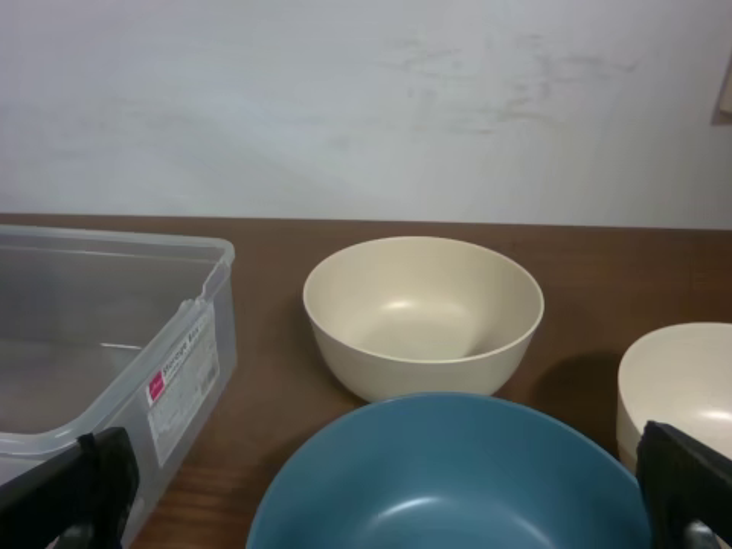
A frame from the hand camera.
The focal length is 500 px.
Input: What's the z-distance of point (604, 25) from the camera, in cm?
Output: 51.3 centimeters
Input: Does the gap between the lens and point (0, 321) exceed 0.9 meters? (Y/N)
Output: N
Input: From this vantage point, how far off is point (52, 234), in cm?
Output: 35.9 centimeters
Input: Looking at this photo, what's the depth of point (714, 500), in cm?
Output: 7.3 centimeters
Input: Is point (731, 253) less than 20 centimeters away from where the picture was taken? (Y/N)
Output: N
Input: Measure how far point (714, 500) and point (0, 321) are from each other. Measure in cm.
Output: 48.2 centimeters
